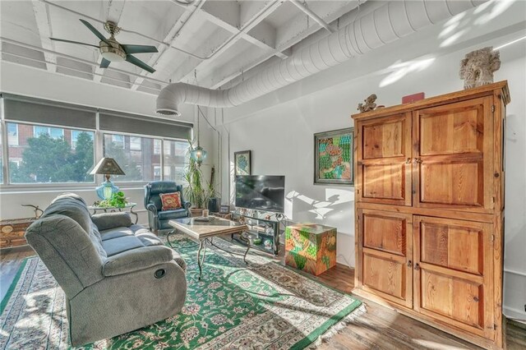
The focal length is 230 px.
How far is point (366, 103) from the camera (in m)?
2.367
